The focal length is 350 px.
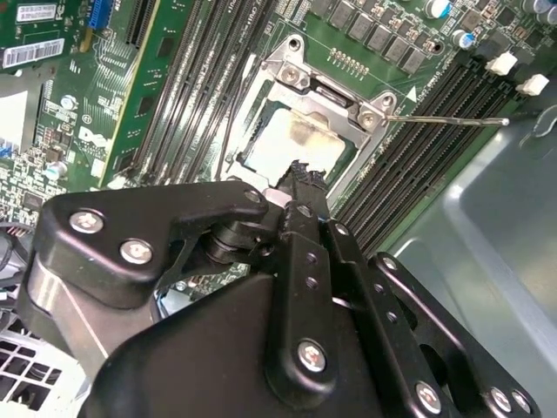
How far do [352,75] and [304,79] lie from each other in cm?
2.5

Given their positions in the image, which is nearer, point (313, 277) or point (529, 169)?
point (313, 277)

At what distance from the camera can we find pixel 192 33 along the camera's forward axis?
6.40 inches

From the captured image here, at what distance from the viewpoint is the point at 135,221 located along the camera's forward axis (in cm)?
7.6

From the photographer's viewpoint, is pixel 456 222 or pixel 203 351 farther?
pixel 456 222

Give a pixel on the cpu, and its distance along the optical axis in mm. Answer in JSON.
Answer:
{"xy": [291, 140], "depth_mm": 185}

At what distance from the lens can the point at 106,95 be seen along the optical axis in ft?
0.60

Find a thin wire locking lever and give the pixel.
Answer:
(452,120)

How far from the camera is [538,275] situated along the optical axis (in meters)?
0.14

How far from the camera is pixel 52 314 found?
0.07m

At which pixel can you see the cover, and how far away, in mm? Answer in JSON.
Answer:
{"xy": [335, 91], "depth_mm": 175}

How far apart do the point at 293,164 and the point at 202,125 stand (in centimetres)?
5.9

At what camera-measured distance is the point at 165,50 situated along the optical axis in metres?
0.15

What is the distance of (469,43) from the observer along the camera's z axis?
0.513 feet

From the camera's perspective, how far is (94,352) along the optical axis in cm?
6.1

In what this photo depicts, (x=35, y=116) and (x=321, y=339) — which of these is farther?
(x=35, y=116)

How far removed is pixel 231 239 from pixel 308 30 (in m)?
0.11

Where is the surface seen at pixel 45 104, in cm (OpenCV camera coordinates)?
(-12.5, -5.6, 18.5)

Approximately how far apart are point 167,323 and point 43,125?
0.18 m

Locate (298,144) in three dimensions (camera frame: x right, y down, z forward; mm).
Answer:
(12, -34, 186)
